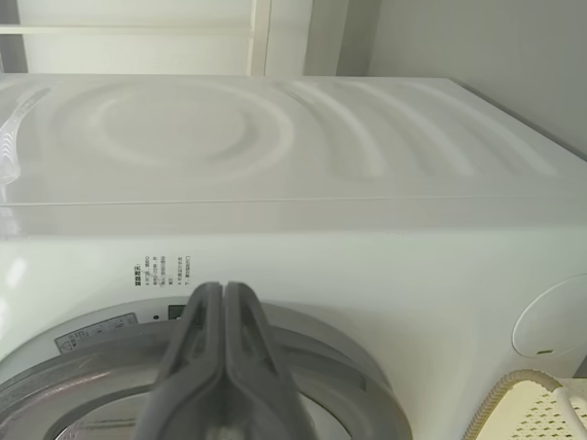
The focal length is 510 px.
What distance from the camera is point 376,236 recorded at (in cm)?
43.8

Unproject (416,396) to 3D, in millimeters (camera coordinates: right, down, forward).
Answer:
(130, 192, 566)

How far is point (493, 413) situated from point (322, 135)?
14.15 inches

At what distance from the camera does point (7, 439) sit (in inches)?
16.64

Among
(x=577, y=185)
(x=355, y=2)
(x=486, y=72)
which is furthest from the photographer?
(x=355, y=2)

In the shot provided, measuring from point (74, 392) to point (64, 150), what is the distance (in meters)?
0.246

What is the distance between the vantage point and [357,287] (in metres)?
0.463

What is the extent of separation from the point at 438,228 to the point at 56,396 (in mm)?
354

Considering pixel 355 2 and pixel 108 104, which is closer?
pixel 108 104

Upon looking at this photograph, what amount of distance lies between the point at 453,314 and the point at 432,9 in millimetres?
653

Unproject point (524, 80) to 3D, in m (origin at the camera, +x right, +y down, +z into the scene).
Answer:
(0.298, -0.182, 0.737)

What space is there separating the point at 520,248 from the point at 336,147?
20.9 centimetres

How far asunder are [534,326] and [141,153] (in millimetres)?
435

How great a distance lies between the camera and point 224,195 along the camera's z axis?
454 mm

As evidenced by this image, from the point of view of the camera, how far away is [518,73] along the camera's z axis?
2.456 ft

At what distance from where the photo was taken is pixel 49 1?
46.62 inches

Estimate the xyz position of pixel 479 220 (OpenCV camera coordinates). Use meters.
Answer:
(0.156, 0.001, 0.471)

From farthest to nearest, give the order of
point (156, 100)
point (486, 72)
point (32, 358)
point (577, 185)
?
point (486, 72) > point (156, 100) > point (577, 185) > point (32, 358)

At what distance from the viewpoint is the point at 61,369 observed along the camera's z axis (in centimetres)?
38.3

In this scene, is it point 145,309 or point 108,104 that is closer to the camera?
point 145,309

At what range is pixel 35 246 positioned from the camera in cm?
36.5

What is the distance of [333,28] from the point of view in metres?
1.232

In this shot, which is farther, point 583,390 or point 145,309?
point 583,390
